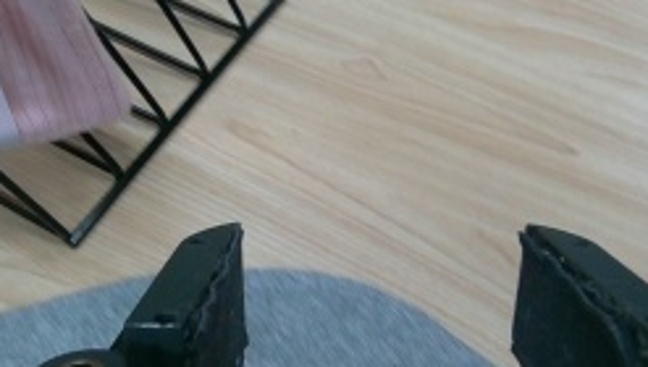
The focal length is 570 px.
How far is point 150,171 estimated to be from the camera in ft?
0.79

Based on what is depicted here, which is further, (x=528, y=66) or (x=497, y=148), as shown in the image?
(x=528, y=66)

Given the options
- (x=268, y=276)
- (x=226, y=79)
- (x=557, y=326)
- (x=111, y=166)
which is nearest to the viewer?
(x=557, y=326)

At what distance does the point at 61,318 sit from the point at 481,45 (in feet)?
0.72

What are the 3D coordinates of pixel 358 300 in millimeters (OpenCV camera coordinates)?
(13, 43, 207)

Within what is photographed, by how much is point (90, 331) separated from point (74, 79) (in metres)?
0.09

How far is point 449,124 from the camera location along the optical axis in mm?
256

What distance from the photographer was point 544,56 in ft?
0.92

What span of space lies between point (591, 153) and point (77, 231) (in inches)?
8.60

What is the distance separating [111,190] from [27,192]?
0.114ft

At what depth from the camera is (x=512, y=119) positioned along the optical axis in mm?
259

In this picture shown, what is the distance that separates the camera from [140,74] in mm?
268

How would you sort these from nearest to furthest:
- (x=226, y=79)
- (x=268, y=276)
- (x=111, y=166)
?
(x=268, y=276)
(x=111, y=166)
(x=226, y=79)

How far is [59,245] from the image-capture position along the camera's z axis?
0.22 meters

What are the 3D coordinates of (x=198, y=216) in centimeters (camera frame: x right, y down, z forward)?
(-5.1, 1.4, 23.0)

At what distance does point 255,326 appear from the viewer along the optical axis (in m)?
0.20

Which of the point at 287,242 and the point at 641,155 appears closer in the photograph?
the point at 287,242

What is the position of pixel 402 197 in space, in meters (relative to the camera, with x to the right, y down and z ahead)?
(0.033, 0.006, 0.237)

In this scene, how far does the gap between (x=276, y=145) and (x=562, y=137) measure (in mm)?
127

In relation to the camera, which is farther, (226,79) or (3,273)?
(226,79)

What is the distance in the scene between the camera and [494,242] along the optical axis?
22.7 centimetres

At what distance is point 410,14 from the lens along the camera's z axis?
291 millimetres

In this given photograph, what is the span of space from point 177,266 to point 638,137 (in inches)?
9.38
